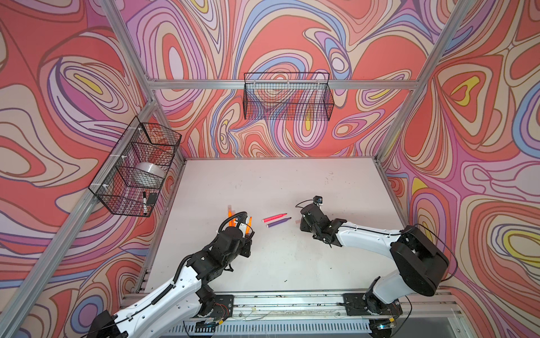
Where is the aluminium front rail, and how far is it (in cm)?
(305, 304), 75.9 cm
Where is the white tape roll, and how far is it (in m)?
(150, 170), 0.747 m
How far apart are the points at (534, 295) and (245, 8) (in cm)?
122.2
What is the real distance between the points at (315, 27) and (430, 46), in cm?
47.3
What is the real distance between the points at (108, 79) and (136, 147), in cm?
24.4
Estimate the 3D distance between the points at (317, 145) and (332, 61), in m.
0.454
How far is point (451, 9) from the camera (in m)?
0.745
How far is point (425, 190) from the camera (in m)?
0.907
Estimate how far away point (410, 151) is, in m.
1.035
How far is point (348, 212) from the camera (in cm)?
101.1
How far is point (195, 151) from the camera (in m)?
1.233
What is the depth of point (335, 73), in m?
0.931
